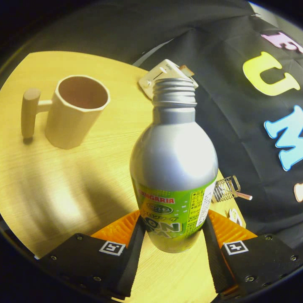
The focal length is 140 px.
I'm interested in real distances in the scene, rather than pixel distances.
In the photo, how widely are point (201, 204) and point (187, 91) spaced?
0.282ft

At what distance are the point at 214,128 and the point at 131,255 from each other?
2.499ft

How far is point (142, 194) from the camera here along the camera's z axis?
8.8cm

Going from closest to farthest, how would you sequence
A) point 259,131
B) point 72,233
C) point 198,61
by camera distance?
point 72,233, point 259,131, point 198,61

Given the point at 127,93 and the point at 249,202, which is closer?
the point at 127,93

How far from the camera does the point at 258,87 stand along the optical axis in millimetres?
502

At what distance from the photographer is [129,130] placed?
35.5 cm

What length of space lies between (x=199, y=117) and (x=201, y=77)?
0.31 meters

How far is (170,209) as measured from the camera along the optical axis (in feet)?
0.27

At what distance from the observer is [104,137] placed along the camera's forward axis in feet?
0.96

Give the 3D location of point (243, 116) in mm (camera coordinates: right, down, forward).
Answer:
(476, -224, 591)

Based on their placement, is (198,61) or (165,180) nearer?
(165,180)

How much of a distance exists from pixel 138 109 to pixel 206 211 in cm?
41.2

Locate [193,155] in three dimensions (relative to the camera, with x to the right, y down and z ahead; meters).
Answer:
(0.023, 0.002, 0.074)

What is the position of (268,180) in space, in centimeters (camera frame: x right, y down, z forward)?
(62.6, 18.0, 53.4)

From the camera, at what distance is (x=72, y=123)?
0.17 m

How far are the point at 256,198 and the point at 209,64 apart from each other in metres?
0.99

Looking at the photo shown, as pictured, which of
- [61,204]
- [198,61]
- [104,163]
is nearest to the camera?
[61,204]

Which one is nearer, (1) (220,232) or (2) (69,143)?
(1) (220,232)

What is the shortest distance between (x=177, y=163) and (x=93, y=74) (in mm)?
544

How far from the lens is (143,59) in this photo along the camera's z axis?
0.95 meters

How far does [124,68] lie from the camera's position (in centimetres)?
61.3

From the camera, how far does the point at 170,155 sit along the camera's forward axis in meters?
0.07
